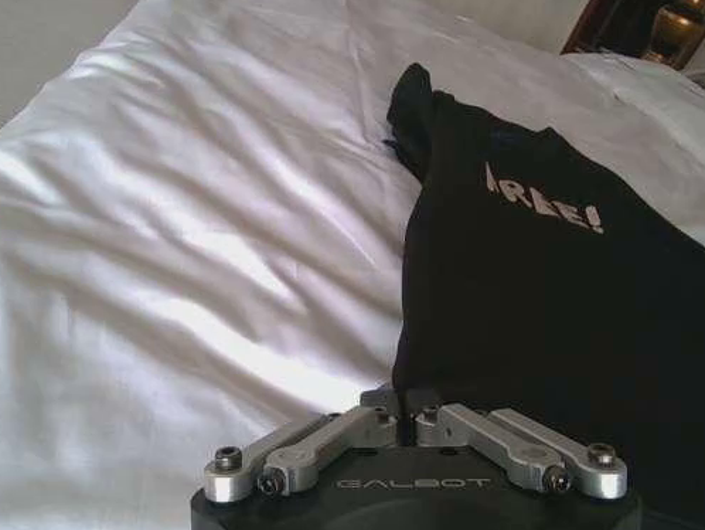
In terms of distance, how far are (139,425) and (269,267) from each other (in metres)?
0.14

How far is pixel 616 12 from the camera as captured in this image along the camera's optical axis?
3.45m

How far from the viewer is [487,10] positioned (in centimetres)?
357.4

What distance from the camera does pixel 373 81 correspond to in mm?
739

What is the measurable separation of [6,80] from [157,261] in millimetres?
638

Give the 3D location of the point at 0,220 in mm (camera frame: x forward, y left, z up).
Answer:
(332, 207, 26)

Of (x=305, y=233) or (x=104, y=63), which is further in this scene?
(x=104, y=63)

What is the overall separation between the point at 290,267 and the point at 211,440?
5.65 inches

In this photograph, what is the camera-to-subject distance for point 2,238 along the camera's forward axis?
31.9 cm

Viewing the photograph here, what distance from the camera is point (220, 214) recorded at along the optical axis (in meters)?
0.40

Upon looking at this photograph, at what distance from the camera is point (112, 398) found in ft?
0.85

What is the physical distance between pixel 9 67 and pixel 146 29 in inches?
12.94

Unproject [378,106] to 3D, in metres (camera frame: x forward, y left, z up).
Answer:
(0.677, -0.032, 0.191)

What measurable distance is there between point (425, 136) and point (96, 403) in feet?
1.45

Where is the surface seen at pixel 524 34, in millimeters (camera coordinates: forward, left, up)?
(3660, -1137, 1521)

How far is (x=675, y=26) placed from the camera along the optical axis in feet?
7.82

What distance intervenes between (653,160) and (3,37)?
113.6 centimetres

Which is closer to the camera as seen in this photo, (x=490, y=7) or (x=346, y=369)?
(x=346, y=369)

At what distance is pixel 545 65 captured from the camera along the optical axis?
142.9 centimetres

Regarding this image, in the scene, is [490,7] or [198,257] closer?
[198,257]

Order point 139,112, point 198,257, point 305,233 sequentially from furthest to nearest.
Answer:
point 139,112
point 305,233
point 198,257

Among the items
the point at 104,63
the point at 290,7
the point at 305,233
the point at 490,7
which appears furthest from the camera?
the point at 490,7

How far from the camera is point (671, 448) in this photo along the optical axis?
31.8 cm
